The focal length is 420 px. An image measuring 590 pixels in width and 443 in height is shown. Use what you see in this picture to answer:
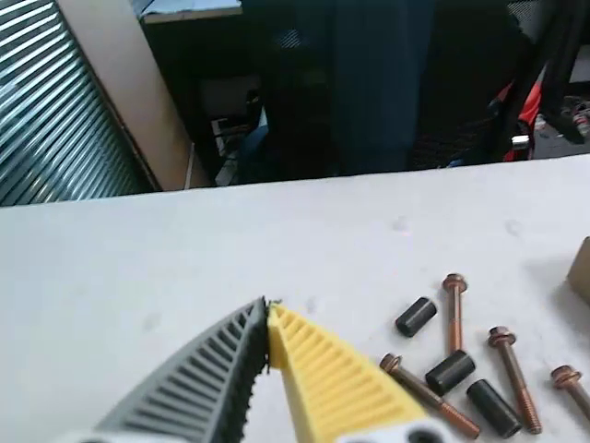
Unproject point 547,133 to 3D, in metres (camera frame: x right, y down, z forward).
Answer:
(1.203, -0.430, 2.002)

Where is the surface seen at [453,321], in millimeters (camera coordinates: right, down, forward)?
(124, 77, 329)

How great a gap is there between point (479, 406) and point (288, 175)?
0.51m

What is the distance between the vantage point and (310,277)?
392mm

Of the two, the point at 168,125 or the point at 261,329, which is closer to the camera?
the point at 261,329

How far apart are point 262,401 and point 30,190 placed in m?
0.63

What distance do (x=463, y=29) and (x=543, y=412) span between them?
1.537 ft

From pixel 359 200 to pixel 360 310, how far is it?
0.16 m

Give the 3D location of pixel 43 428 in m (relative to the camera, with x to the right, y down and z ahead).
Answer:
(-0.184, 0.150, 0.303)

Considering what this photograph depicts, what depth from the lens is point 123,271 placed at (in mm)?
426

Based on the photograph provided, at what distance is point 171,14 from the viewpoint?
132.7 cm

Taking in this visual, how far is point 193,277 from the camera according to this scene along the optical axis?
409mm

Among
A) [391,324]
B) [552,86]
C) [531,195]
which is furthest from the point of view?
[552,86]

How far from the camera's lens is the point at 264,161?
2.552 ft

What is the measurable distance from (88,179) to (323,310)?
73.0 cm

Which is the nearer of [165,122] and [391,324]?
[391,324]

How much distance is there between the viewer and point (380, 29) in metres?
0.47

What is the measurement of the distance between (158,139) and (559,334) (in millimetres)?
1158

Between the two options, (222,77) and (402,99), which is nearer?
(402,99)

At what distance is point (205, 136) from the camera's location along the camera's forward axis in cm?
158.6

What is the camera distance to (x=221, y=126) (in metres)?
1.62

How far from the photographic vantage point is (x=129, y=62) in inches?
44.75

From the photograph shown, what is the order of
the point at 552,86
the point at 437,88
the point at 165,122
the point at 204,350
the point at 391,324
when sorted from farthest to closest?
1. the point at 552,86
2. the point at 165,122
3. the point at 437,88
4. the point at 391,324
5. the point at 204,350
